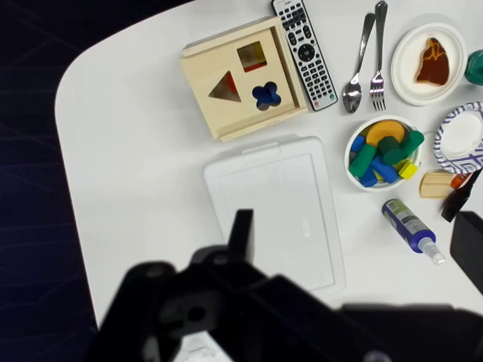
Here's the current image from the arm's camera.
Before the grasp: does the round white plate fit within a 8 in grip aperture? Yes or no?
Yes.
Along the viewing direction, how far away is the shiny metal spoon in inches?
26.7 in.
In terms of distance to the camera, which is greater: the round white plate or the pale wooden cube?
The round white plate.
